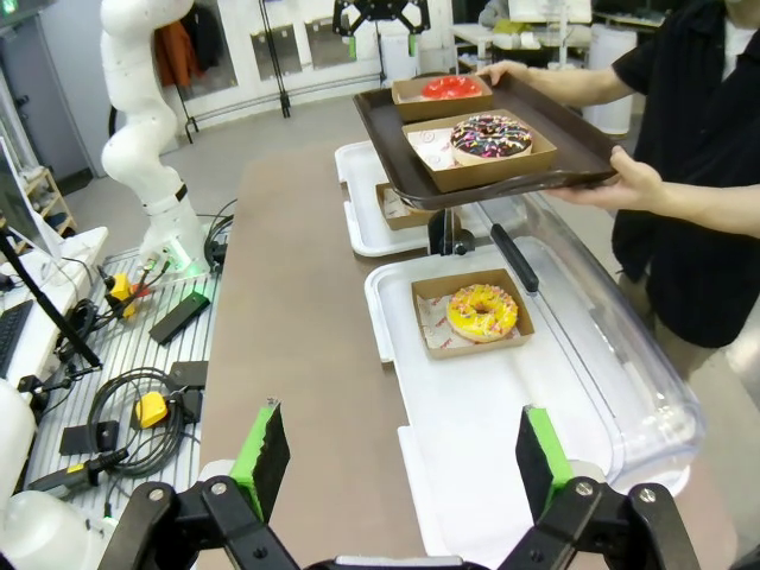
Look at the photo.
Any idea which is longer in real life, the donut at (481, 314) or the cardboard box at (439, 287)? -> the cardboard box
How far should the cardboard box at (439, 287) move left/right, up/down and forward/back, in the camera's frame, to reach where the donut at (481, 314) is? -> 4.9cm to the right, then 3.6cm down, then 5.7cm back
